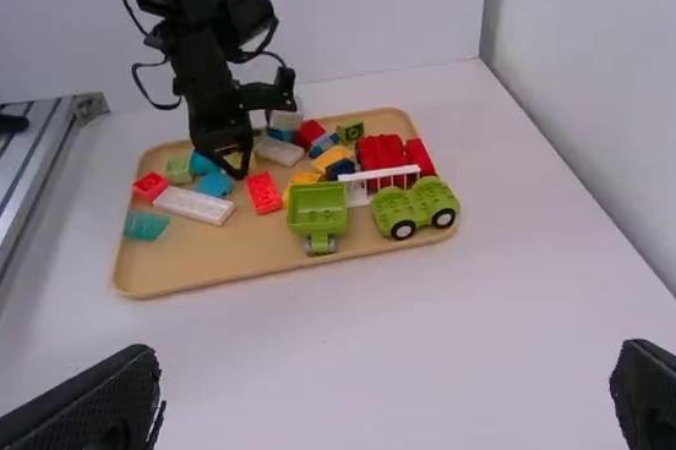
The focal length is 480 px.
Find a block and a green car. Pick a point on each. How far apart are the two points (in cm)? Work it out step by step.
Block: at (260, 185), depth: about 59.9 cm
Green car: at (429, 203), depth: about 54.1 cm
Gap in the image plane: about 20.6 cm
Depth gap = 59.9 - 54.1 = 5.8 cm
Straight-line distance = sqrt(gap in the image plane^2 + depth gap^2) = sqrt(20.6^2 + 5.8^2) = 21.4 cm
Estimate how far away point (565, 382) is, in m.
0.42
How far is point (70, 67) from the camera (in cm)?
70.5
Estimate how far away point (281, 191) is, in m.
0.61
